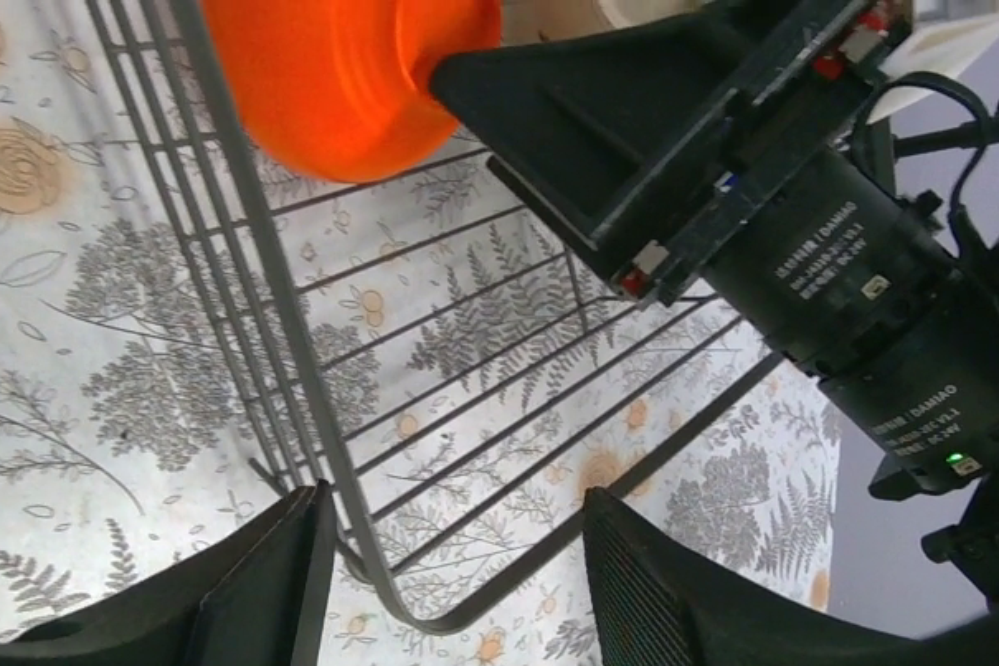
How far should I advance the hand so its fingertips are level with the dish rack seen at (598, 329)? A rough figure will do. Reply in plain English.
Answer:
Looking down the gripper's axis, the fingertips are behind the dish rack by 9 inches.
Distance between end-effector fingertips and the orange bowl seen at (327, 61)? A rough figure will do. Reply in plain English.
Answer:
The Euclidean distance from the gripper fingertips to the orange bowl is 6 inches.
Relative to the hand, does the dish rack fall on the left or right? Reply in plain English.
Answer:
Horizontally, the dish rack is offset from the gripper to the right.
